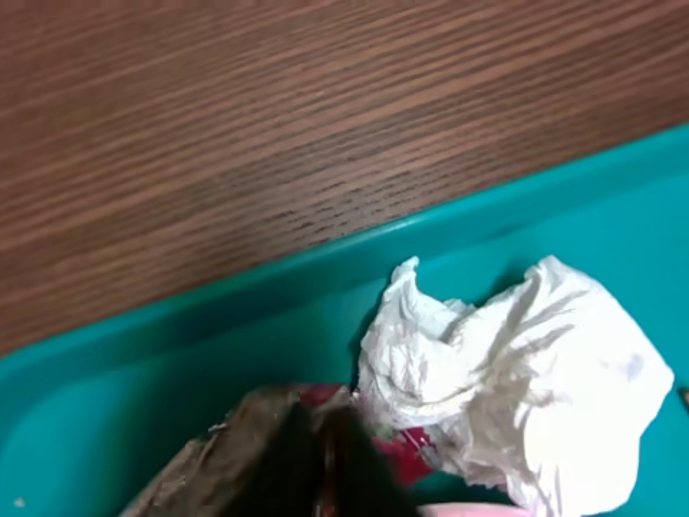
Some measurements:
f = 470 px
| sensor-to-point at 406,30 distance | 17 cm |
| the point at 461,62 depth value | 17 cm |
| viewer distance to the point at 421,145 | 16 cm |
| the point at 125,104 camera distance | 16 cm |
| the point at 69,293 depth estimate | 15 cm |
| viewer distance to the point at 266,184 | 16 cm |
